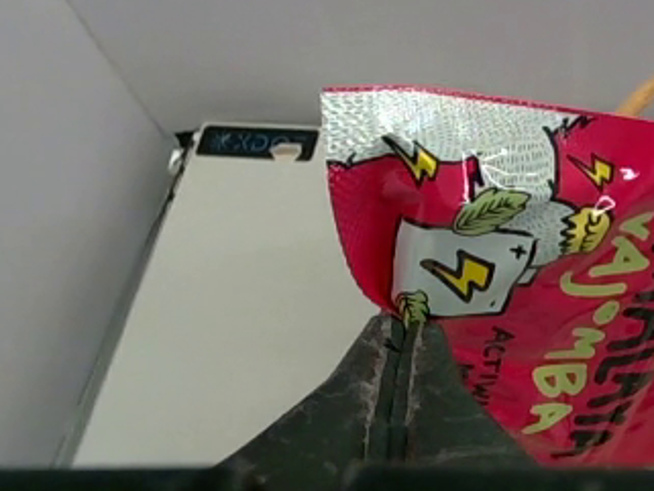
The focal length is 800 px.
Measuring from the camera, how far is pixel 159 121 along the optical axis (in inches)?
29.57

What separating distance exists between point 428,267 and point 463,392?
0.040 metres

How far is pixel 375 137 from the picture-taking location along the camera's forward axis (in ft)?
0.432

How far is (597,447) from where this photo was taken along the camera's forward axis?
17.7 cm

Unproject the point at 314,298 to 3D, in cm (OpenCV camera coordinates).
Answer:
(-0.8, 4.1, 62.6)

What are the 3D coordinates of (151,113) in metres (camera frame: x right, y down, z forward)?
(-0.153, -0.118, 0.740)

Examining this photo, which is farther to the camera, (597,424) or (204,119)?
(204,119)

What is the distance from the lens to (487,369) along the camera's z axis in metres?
0.157

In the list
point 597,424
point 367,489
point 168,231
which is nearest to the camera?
point 367,489

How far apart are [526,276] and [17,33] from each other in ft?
1.733

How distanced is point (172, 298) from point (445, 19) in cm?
30.5

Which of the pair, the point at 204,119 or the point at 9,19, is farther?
the point at 204,119

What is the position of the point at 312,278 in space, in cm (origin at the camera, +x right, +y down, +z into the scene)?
(-1.0, 2.6, 63.6)

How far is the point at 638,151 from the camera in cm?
14.0

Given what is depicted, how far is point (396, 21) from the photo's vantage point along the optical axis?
1.914 feet

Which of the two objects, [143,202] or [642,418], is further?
[143,202]

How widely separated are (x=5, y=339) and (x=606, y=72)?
18.83 inches

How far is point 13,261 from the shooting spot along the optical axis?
1.962ft

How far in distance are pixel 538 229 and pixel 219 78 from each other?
22.58 inches

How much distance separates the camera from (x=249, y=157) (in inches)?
28.16

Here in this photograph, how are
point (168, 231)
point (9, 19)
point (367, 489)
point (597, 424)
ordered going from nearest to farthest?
point (367, 489) < point (597, 424) < point (9, 19) < point (168, 231)

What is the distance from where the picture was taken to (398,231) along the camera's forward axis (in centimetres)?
13.8

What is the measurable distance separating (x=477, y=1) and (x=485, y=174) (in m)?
0.451
